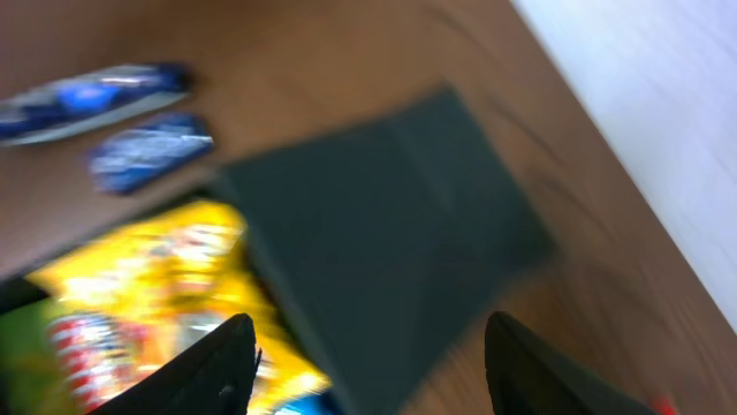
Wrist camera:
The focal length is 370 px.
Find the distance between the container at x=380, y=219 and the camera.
29.6 centimetres
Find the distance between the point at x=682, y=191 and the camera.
37.0 centimetres
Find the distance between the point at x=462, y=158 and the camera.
36.3 centimetres
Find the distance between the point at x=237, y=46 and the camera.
34.1 centimetres
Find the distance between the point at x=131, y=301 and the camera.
24.0 centimetres
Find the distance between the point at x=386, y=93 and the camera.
36.1 centimetres
